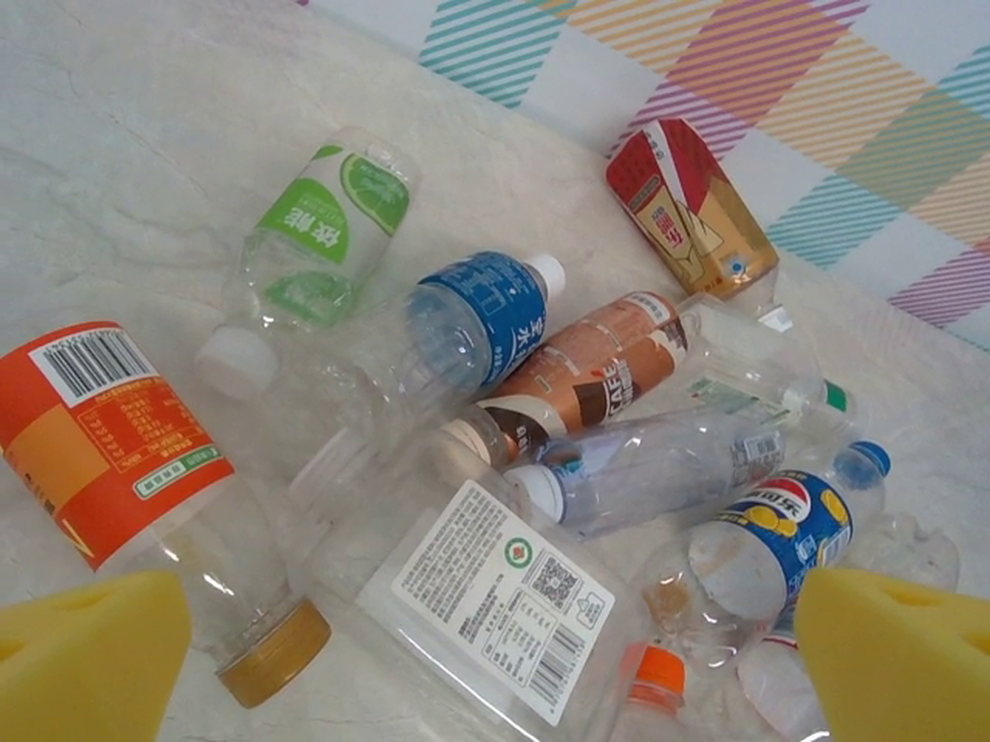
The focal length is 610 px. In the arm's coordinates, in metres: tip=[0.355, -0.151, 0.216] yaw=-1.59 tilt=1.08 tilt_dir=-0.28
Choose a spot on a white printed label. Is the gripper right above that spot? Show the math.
White printed label: at (503, 595)
Spot straight below the gripper: (288, 691)
Error right in the image ~ 0.077 m
Error up in the image ~ 0.036 m
Image right, in the arm's axes = (cos(yaw), sin(yaw)) = (cos(-1.59), sin(-1.59)) = (-0.019, -1.000)
Image up, in the arm's axes = (-sin(yaw), cos(yaw)) = (1.000, -0.019)
Move = error right * image right + error up * image up = 0.077 * (-0.019, -1.000) + 0.036 * (1.000, -0.019) = (0.035, -0.078) m
Goal = tip + move = (0.355, -0.151) + (0.035, -0.078) = (0.390, -0.229) m
Distance to move = sqrt(0.035**2 + (-0.078)**2) = 0.085 m
Lined up (within 0.02 m)? 0.085 >= 0.02, so no
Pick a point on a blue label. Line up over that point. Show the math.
Blue label: at (492, 282)
Spot straight below the gripper: (288, 691)
Error right in the image ~ 0.063 m
Error up in the image ~ 0.184 m
Image right, in the arm's axes = (cos(yaw), sin(yaw)) = (cos(-1.59), sin(-1.59)) = (-0.019, -1.000)
Image up, in the arm's axes = (-sin(yaw), cos(yaw)) = (1.000, -0.019)
Move = error right * image right + error up * image up = 0.063 * (-0.019, -1.000) + 0.184 * (1.000, -0.019) = (0.183, -0.066) m
Goal = tip + move = (0.355, -0.151) + (0.183, -0.066) = (0.538, -0.217) m
Distance to move = sqrt(0.183**2 + (-0.066)**2) = 0.195 m
Lined up already (within 0.02 m)? 0.195 >= 0.02, so no
